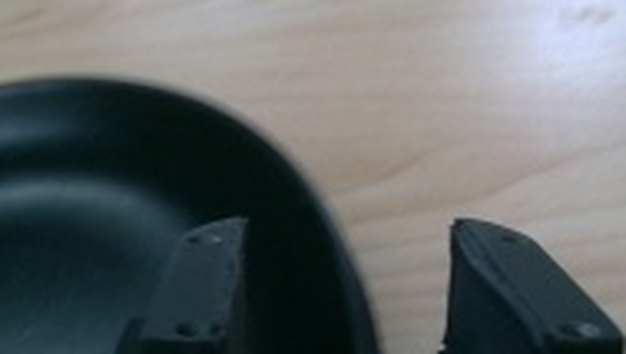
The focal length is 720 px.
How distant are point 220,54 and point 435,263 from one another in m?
0.132

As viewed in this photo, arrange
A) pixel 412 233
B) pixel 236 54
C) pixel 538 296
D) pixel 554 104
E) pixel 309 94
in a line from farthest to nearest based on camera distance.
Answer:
pixel 236 54 > pixel 309 94 > pixel 554 104 > pixel 412 233 > pixel 538 296

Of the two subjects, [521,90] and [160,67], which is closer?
[521,90]

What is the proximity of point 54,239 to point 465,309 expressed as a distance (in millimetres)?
150

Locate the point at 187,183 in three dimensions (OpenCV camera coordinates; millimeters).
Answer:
(-36, 2, 204)

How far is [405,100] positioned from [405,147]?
0.070 ft

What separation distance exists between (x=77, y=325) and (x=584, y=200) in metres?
0.144

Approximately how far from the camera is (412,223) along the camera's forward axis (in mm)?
208

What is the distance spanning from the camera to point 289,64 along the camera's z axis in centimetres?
27.1

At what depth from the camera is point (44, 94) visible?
0.218m

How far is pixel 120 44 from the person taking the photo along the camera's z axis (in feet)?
1.000

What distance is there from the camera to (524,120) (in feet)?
0.742

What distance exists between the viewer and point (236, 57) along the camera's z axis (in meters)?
0.280

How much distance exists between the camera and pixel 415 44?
0.263 m

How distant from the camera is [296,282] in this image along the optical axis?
16.1cm

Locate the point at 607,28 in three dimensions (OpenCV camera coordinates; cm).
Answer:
(9.8, -4.9, 24.7)

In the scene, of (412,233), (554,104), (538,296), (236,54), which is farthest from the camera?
(236,54)

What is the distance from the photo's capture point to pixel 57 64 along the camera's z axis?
0.999 feet

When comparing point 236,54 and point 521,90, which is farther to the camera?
point 236,54

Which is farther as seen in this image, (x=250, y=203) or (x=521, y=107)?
(x=521, y=107)

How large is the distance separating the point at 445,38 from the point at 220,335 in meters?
0.207

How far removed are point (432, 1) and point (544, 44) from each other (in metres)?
0.049

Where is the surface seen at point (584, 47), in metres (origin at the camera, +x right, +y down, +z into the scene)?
(0.089, -0.042, 0.243)
